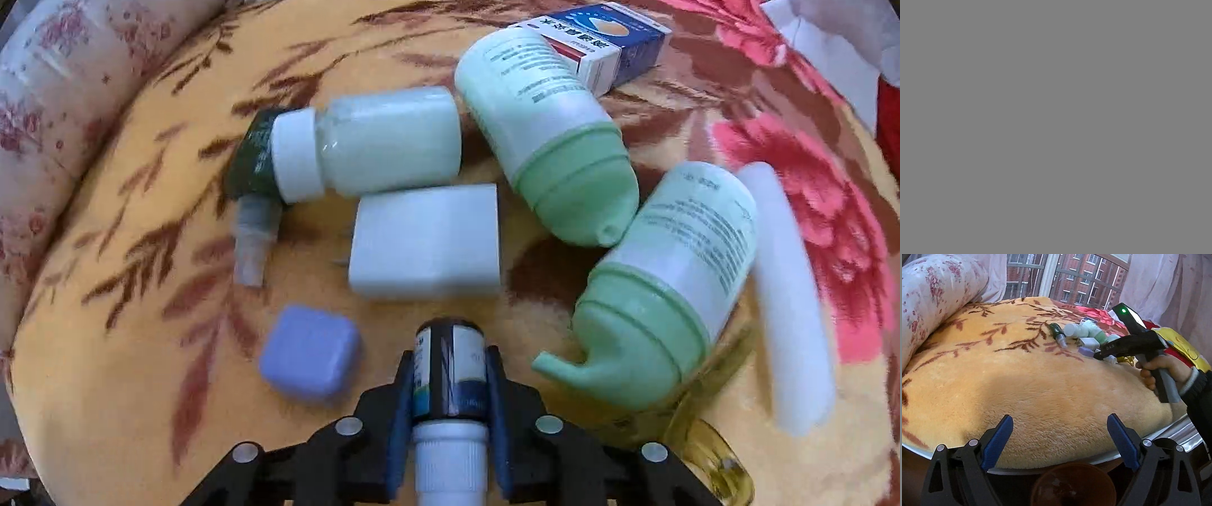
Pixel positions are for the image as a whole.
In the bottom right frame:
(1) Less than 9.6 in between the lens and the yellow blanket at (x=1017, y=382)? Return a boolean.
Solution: True
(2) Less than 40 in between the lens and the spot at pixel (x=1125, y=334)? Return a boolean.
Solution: True
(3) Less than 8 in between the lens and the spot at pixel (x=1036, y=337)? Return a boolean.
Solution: False
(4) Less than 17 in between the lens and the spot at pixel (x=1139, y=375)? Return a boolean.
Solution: True
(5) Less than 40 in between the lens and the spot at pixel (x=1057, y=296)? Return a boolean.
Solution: True
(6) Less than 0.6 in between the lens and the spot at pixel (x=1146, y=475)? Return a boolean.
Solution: False
